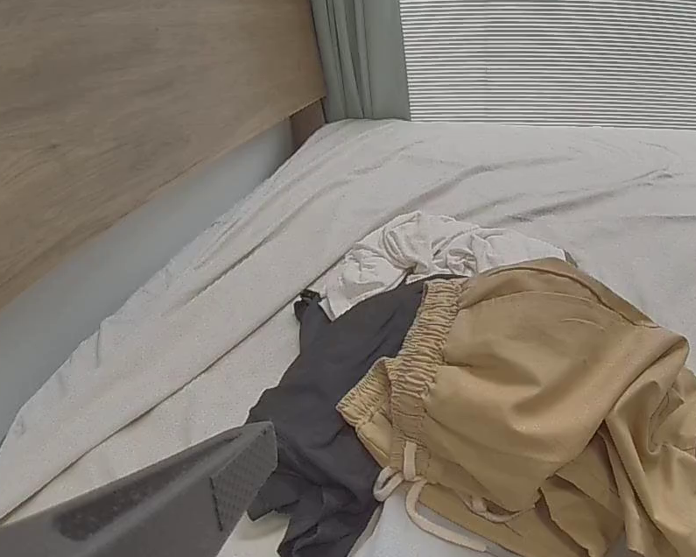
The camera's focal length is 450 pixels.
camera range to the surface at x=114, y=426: 46 centimeters
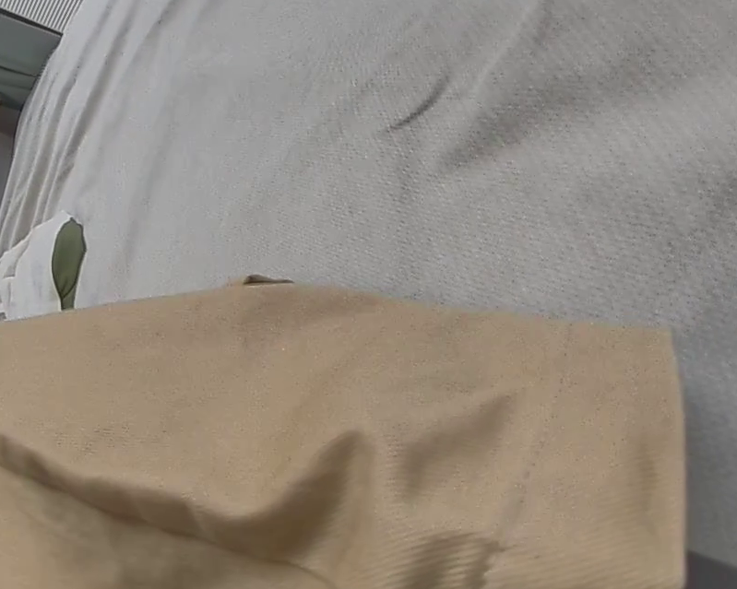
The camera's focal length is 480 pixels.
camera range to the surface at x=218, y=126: 28 centimeters
